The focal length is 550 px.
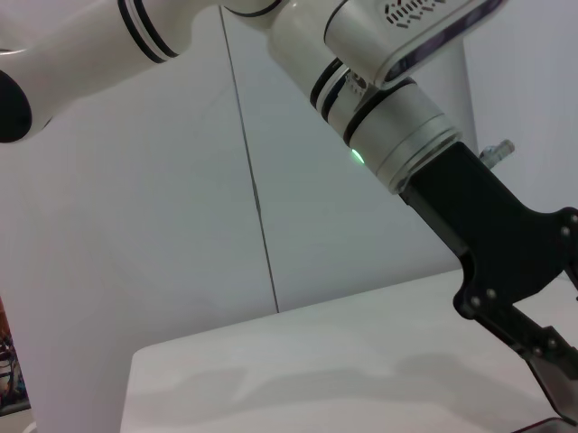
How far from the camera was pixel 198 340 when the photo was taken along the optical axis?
0.783m

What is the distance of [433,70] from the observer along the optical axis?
2.861 ft

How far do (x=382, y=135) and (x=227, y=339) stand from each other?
479 millimetres

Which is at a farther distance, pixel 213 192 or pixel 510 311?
pixel 213 192

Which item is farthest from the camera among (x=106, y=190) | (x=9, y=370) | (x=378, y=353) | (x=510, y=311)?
(x=9, y=370)

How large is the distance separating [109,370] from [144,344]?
0.212 feet

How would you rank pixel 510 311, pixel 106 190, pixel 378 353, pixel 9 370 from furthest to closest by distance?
pixel 9 370 → pixel 106 190 → pixel 378 353 → pixel 510 311

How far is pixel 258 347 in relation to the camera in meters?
0.713

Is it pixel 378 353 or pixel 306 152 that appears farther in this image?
pixel 306 152

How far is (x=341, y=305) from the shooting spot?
0.840 meters

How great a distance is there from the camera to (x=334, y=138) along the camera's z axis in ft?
2.797

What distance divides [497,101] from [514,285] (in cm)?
54.2

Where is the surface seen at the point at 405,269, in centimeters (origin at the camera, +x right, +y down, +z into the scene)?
(18.3, 8.6, 90.9)

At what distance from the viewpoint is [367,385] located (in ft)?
1.819

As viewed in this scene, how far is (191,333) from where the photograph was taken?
2.788 ft

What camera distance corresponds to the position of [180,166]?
814 millimetres

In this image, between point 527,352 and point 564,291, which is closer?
point 527,352

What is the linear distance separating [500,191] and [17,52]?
0.356 m

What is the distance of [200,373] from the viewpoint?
65.6 centimetres

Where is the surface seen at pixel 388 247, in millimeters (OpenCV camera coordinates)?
(154, 49, 898)

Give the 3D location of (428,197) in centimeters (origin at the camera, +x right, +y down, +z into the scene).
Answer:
(8.8, -1.4, 36.0)

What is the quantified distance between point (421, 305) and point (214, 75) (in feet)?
1.469

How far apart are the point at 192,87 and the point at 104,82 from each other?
37.8 centimetres
